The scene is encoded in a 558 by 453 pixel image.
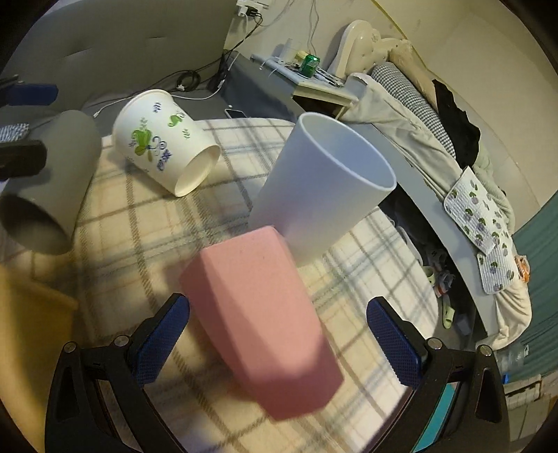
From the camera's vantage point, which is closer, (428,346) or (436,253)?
(428,346)

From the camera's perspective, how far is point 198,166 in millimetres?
169

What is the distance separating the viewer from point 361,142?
13.3 cm

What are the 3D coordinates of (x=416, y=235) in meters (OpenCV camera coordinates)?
(0.893, 0.008, 1.197)

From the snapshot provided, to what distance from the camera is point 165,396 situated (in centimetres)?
8.8

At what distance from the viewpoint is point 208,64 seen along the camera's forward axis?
1.972ft

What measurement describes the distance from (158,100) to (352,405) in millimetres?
287

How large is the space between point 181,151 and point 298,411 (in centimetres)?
17.2

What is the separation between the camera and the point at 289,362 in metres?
0.08

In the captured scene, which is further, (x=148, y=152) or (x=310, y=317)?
(x=148, y=152)

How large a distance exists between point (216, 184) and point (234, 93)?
2.158 feet

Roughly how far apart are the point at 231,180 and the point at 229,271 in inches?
5.22

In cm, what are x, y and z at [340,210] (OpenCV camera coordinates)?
(3.3, -1.2, 11.1)

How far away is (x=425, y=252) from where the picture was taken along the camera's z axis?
114.8 cm

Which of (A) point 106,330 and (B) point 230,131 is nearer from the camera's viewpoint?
(A) point 106,330

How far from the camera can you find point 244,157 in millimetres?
228

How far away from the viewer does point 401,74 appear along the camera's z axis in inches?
38.00
